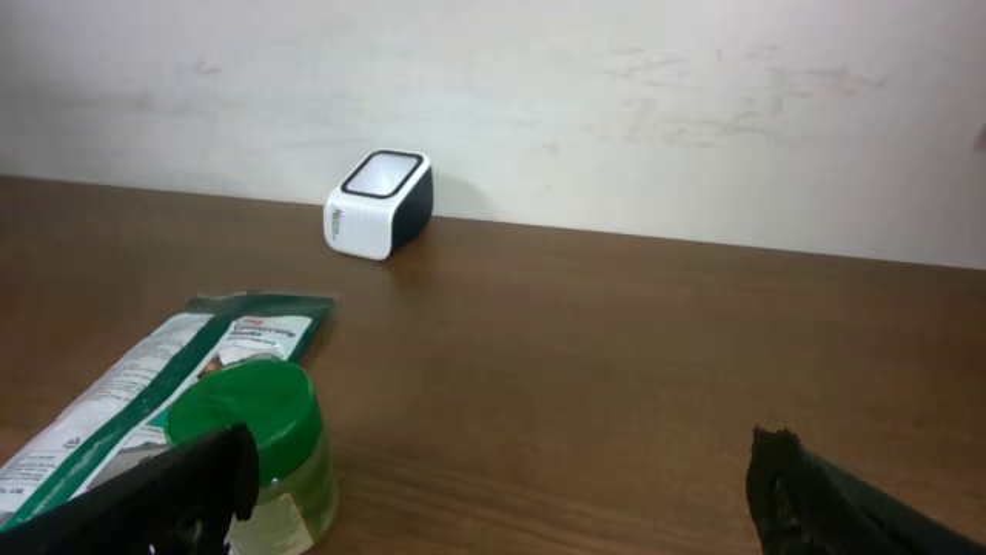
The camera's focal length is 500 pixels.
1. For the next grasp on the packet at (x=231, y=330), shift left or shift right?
left
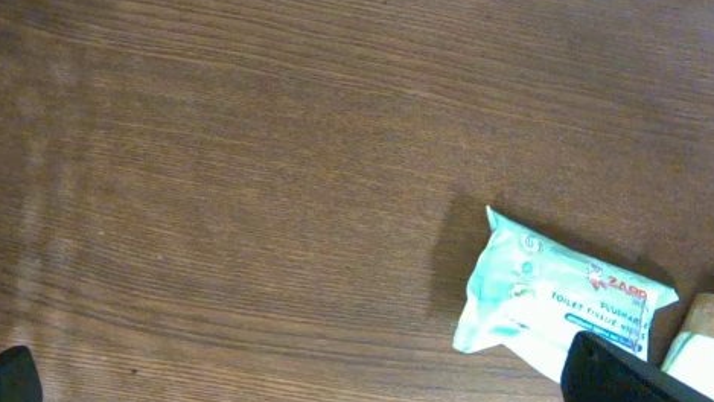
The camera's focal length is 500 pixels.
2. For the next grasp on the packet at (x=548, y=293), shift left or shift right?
right
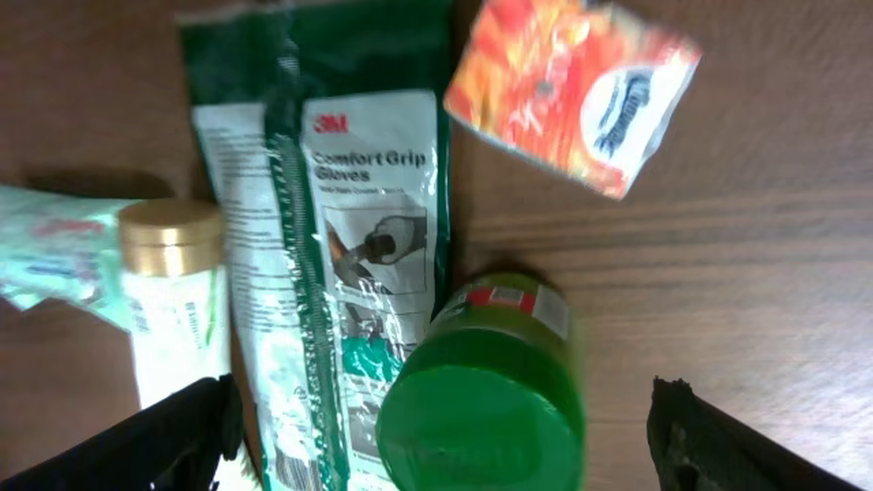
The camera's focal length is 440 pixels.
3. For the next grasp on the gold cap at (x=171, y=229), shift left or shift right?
left
